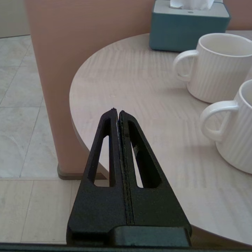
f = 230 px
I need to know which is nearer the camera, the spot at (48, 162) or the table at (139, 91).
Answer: the table at (139, 91)
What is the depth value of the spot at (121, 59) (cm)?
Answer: 54.6 cm
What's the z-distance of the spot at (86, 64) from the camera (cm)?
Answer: 51.6 cm
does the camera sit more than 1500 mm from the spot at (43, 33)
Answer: no
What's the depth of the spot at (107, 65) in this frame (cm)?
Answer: 51.8 cm
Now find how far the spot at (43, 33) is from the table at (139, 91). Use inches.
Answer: 15.5 in
